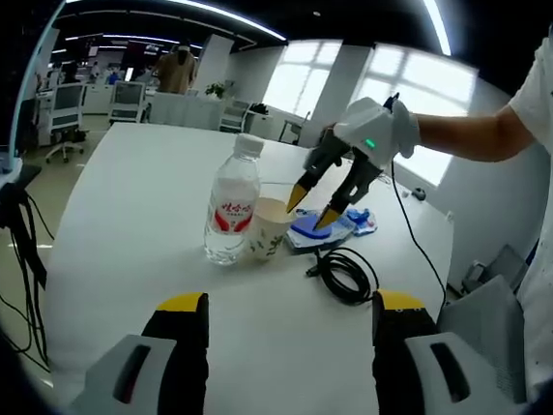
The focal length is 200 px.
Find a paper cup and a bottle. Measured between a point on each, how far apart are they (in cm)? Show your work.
Paper cup: at (271, 222), depth ≈ 26.8 cm
Bottle: at (234, 194), depth ≈ 21.9 cm
Difference across the image ≈ 4.9 cm
Depth difference = 26.8 - 21.9 = 4.9 cm
Straight-line distance = √(difference across the image² + depth difference²) = √(4.9² + 4.9²) = 6.9 cm
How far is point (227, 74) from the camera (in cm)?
536.2
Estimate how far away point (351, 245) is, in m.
0.45
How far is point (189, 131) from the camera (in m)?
0.83
